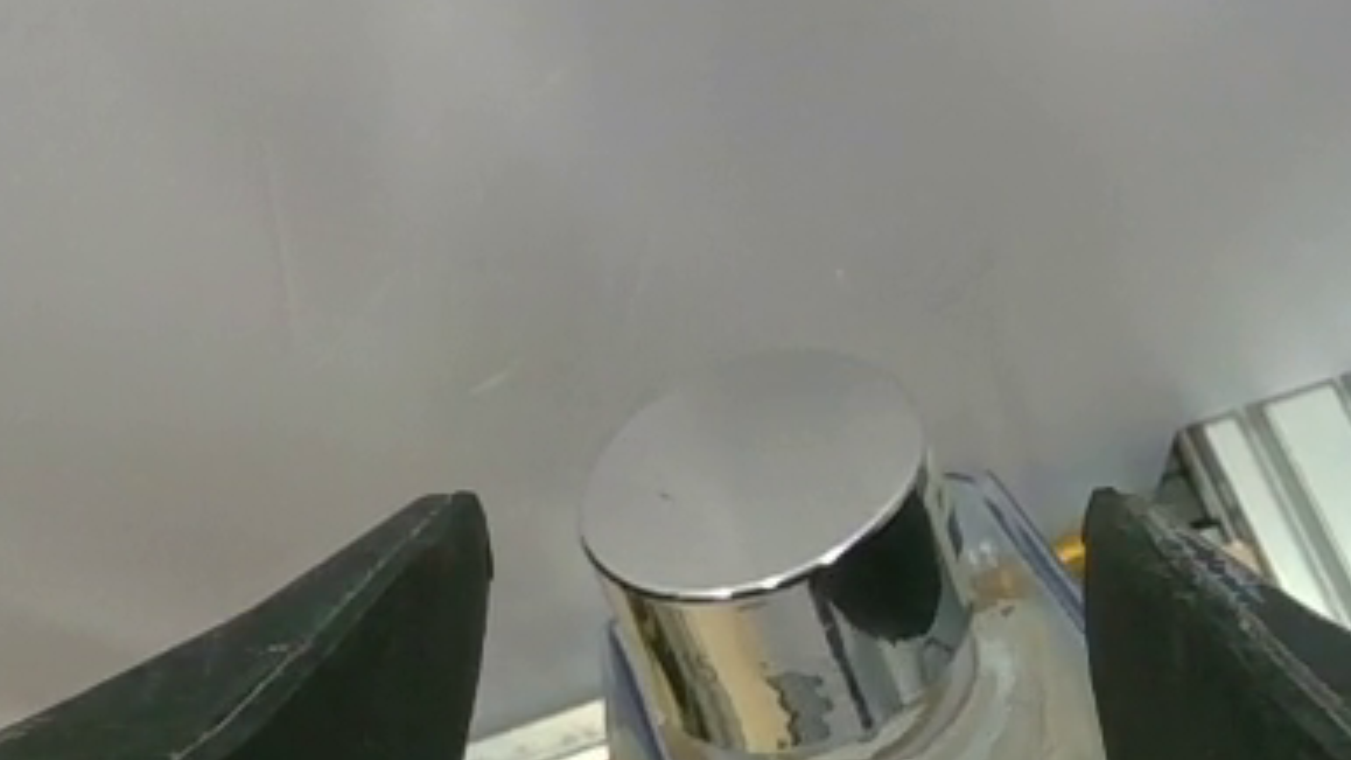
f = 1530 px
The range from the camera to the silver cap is 132 mm.
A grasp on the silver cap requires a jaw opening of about 30 mm.
